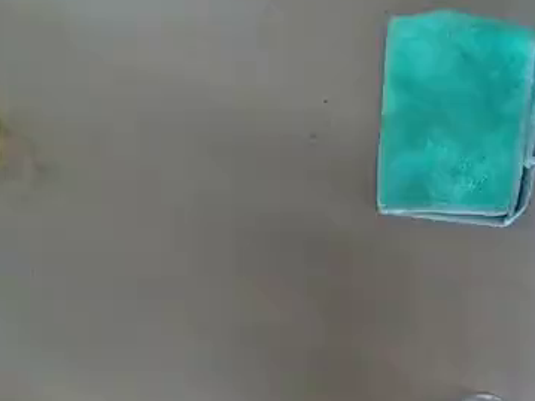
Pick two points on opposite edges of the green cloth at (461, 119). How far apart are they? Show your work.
Real span ~ 14.7 cm
Edge pixels: (451, 220), (473, 17)
Apparent span = sqrt((473 - 451)**2 + (220 - 17)**2) = 204 px
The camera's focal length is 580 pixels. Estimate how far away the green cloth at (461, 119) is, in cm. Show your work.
Depth = focal length * real span / apparent span = 580 * 14.7 / 204 = 41.8 cm
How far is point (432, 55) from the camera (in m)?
0.414
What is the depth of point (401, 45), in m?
0.421
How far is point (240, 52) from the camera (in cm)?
48.3
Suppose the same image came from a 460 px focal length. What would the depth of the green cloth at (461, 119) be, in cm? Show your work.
Depth = focal length * real span / apparent span = 460 * 14.7 / 204 = 33.1 cm
